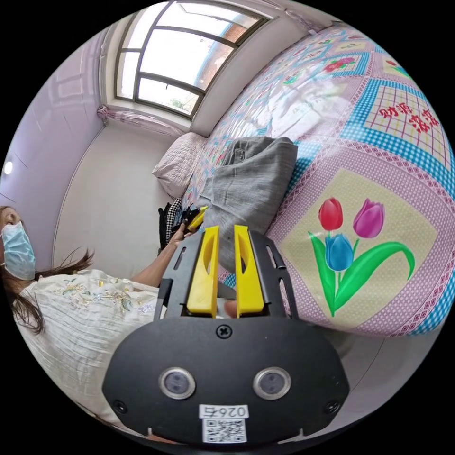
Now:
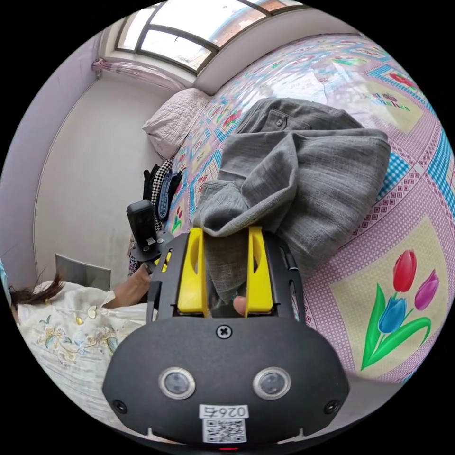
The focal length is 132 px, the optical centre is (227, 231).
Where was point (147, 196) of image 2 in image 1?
[162, 229]
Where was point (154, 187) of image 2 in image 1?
[168, 221]
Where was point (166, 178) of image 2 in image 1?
[177, 213]
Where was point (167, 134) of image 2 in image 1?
[174, 177]
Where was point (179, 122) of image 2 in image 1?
[183, 165]
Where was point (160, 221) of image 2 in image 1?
hidden
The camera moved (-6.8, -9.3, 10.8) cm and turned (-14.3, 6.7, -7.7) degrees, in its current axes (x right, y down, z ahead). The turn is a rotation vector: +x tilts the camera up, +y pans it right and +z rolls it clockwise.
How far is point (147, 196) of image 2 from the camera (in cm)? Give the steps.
In image 1: (162, 229)
Lens distortion: too large to triangulate
Depth by eye ≈ 80.6 cm
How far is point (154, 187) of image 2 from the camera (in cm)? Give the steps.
In image 1: (168, 221)
Lens distortion: too large to triangulate
Depth by eye ≈ 79.4 cm
